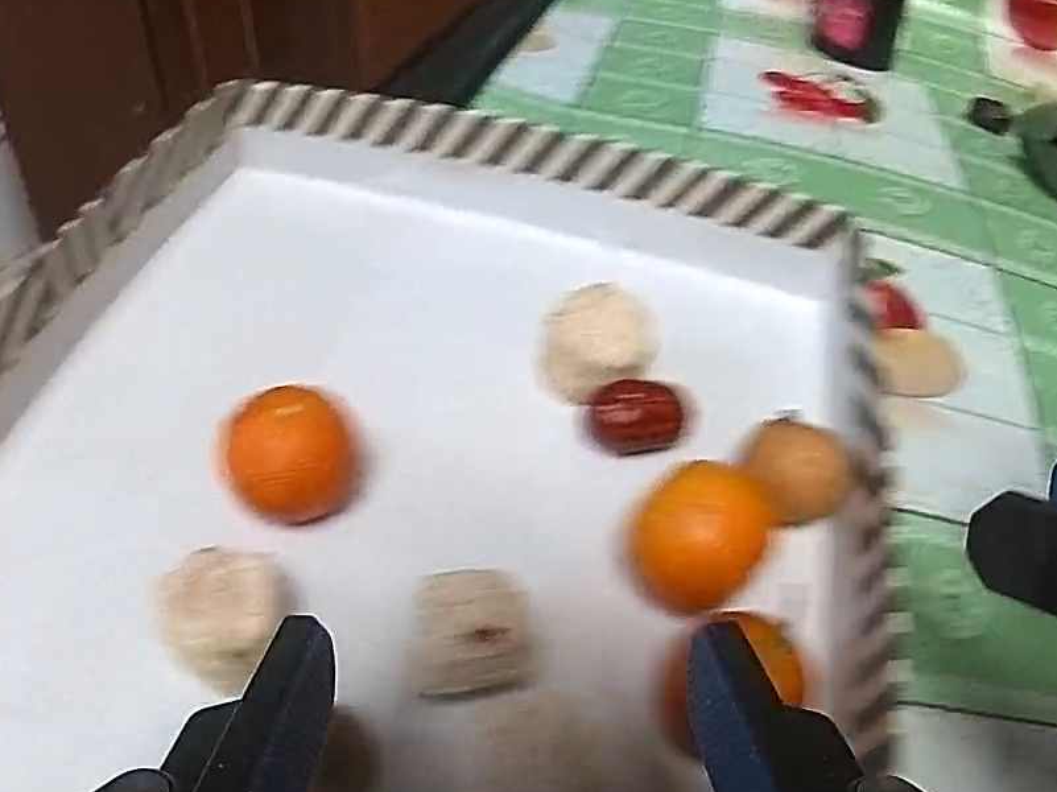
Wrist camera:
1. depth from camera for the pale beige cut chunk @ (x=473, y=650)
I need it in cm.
14.9 cm, roughly.
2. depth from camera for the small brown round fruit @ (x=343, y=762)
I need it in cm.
15.3 cm, roughly.
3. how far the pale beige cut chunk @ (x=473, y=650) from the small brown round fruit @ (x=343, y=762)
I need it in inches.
Straight line: 1.5 in.
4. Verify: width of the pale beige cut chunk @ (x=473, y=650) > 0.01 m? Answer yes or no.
Yes.
